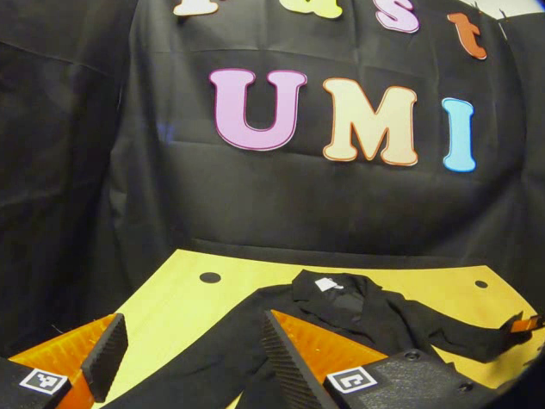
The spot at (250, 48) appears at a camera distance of 29.5 inches.
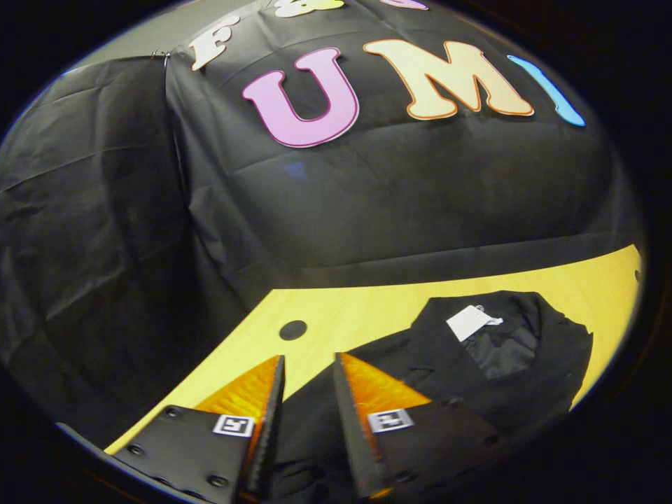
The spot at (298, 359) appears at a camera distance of 11.0 inches.
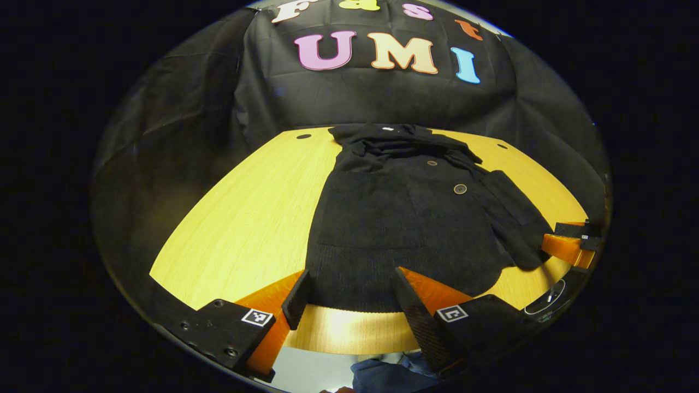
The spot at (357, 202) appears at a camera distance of 8.4 inches.
